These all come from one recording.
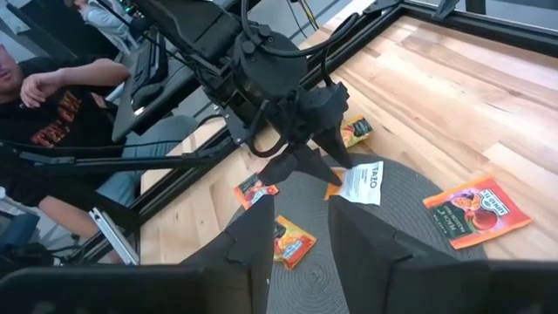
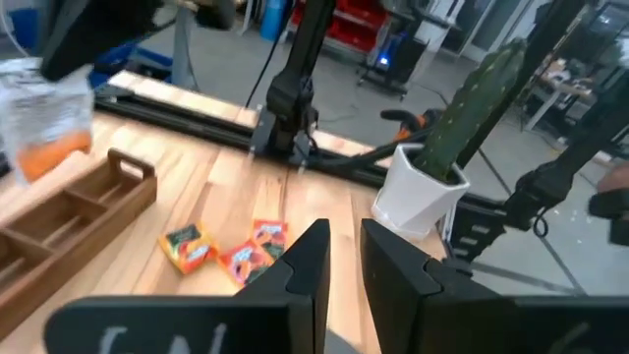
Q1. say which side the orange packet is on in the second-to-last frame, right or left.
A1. right

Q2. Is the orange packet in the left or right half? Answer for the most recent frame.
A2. left

